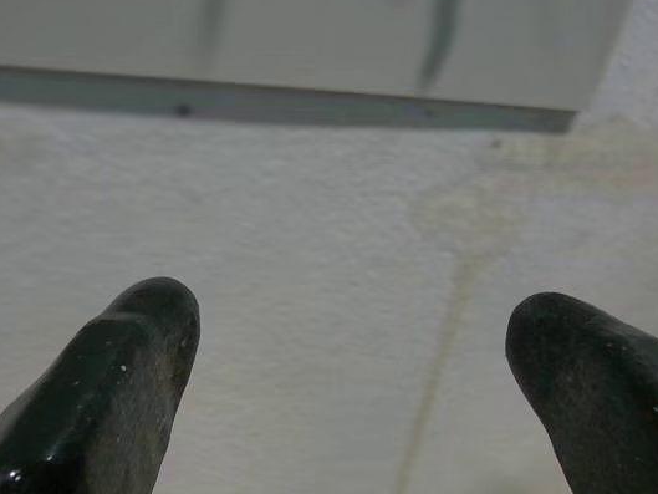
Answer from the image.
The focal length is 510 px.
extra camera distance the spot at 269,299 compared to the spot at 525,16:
2.6 centimeters
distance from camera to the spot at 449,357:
25.8 centimeters
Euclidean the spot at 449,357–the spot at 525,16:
15.8 centimeters
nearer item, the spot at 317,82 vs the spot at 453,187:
The spot at 317,82
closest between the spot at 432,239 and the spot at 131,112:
The spot at 131,112
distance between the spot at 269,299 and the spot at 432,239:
7.2 centimeters
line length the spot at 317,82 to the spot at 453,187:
7.3 centimeters
